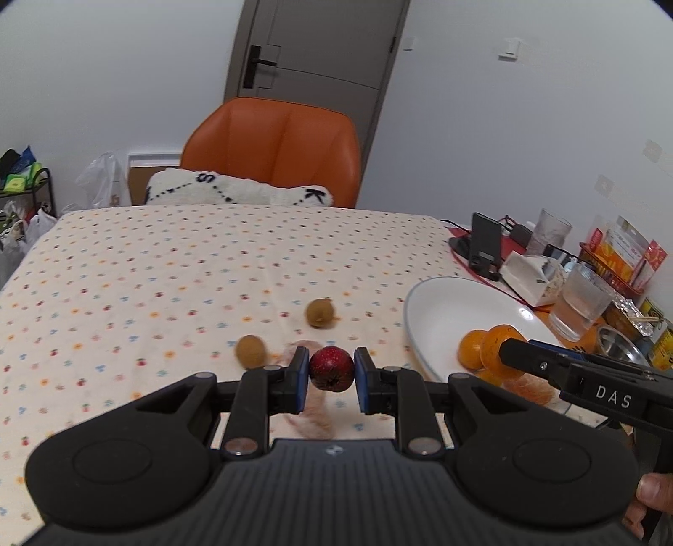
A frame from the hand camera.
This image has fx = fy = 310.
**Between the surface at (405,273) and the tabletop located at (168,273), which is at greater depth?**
the surface at (405,273)

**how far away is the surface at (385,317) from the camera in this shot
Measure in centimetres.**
approximately 33 cm

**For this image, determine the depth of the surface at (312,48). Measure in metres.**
approximately 1.31 m

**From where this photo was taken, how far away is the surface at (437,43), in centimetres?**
approximately 114 cm

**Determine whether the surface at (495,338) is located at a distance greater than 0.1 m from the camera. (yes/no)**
yes

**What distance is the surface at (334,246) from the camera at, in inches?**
approximately 17 in

